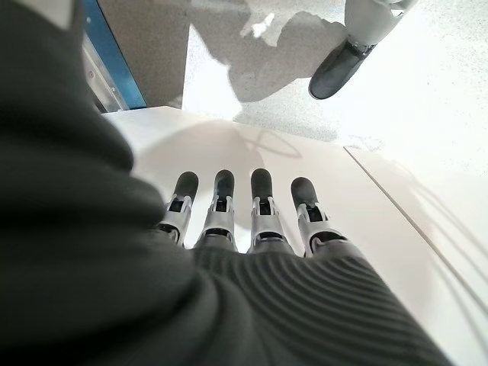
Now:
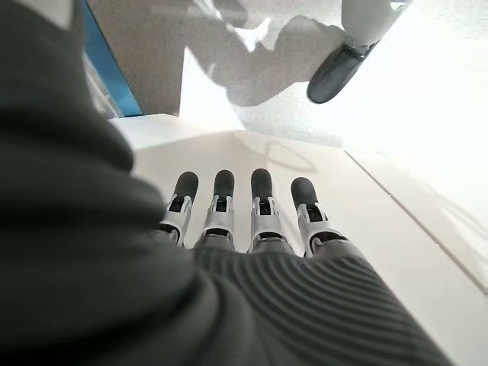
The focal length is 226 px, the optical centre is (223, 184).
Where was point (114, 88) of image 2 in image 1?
[119, 79]
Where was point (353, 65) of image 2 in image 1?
[355, 62]
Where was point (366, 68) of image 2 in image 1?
[367, 66]
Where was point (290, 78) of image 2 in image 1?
[292, 73]
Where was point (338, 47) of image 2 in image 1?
[341, 44]
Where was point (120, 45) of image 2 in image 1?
[124, 35]
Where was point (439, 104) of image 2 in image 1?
[437, 103]
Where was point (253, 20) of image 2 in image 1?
[257, 14]
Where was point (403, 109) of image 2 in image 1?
[402, 107]
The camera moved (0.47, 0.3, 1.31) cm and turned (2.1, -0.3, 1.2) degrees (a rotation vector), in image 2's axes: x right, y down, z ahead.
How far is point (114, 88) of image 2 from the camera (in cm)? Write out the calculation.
In image 1: (119, 79)
Lens distortion: small
With the camera's turn undone = (119, 79) rotated by (-2.1, 0.3, -1.2) degrees = (120, 91)
Parallax in x = 120 - 114 = 6 px, too small to triangulate
Depth ≈ 38.3 cm
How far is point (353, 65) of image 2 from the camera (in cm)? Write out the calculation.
In image 1: (355, 62)
Lens distortion: small
With the camera's turn undone = (355, 62) rotated by (-2.1, 0.3, -1.2) degrees = (352, 69)
Parallax in y = 69 - 65 = 4 px, too small to triangulate
Depth ≈ 42.1 cm
